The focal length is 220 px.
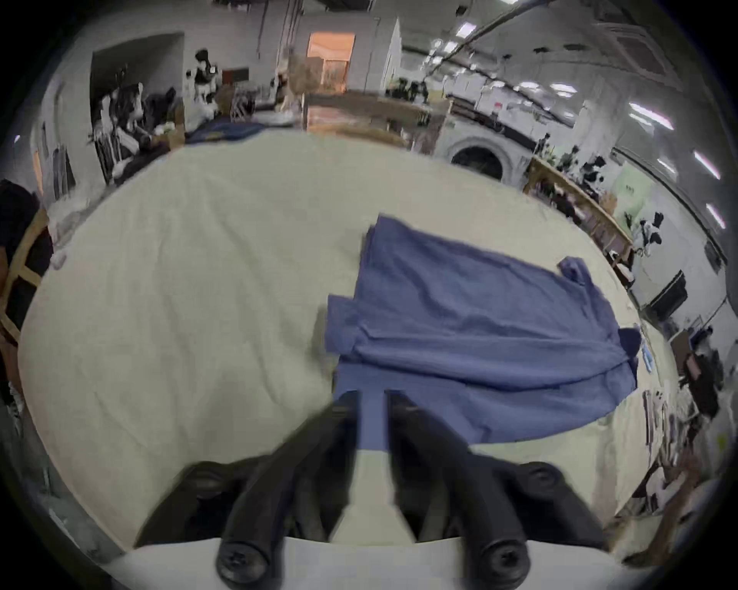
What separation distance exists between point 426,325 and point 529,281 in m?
0.23

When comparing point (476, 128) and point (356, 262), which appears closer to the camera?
point (356, 262)

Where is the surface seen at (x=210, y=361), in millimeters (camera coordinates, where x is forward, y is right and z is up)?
(157, -142, -59)

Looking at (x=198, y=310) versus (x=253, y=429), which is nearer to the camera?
(x=253, y=429)

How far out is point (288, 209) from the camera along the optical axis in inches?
11.99

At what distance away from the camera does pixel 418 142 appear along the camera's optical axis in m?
1.22

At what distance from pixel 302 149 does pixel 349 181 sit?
0.821 feet

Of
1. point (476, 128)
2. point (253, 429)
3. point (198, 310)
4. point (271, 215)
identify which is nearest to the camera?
point (253, 429)

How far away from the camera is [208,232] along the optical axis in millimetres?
245

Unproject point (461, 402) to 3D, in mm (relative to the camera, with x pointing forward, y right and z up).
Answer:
(176, 86, -99)

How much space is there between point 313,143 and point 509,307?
677mm

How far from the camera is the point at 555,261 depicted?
410mm

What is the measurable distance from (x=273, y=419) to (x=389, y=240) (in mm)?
235

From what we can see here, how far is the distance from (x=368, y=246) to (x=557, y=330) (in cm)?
31.9

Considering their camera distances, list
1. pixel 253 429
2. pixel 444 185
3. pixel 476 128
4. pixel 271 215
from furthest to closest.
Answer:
pixel 476 128 > pixel 444 185 > pixel 271 215 > pixel 253 429

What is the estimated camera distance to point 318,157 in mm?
472

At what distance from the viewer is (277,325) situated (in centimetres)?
19.3

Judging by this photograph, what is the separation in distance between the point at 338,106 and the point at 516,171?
1.15 metres

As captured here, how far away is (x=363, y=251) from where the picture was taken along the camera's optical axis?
270 mm

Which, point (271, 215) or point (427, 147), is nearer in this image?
point (271, 215)

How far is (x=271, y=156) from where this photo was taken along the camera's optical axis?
43.9 cm

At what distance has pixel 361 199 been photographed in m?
0.36

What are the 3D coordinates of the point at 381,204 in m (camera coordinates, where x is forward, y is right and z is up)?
(0.363, 0.021, 0.160)
